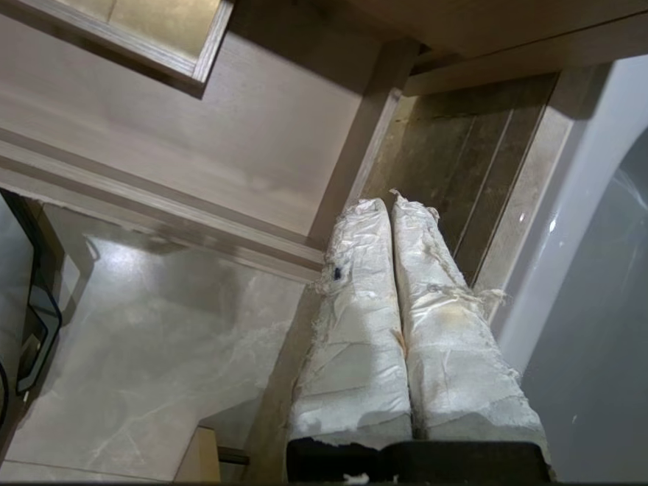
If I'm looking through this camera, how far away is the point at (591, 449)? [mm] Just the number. 951
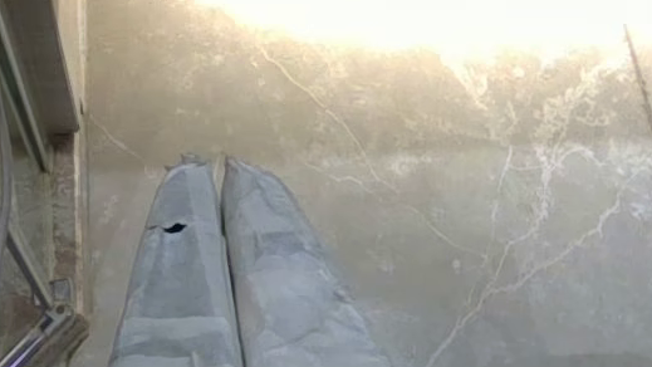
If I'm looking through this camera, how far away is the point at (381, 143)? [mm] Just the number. 778
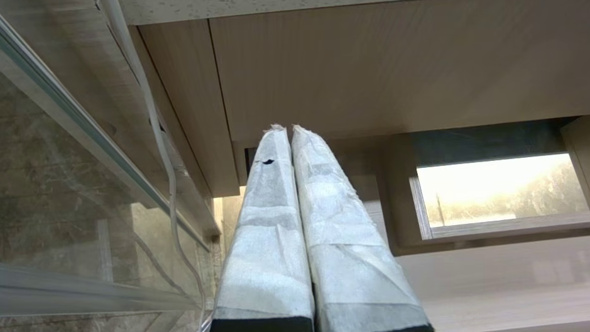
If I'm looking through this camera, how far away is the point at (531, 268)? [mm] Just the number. 736
